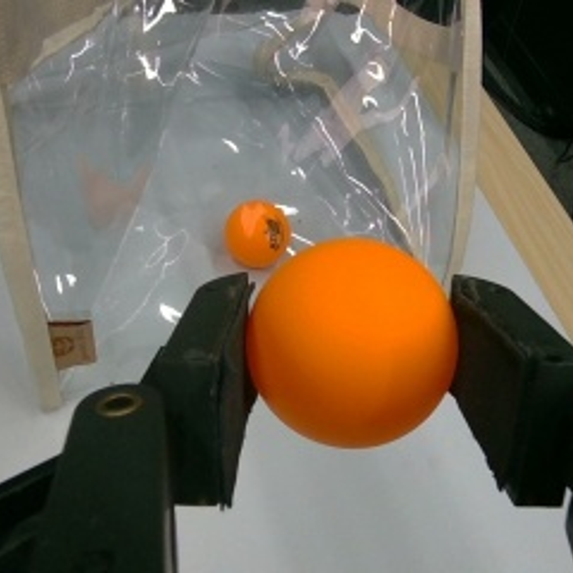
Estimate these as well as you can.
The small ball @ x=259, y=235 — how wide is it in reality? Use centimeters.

~3.8 centimeters

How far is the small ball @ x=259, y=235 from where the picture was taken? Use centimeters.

~30.2 centimeters

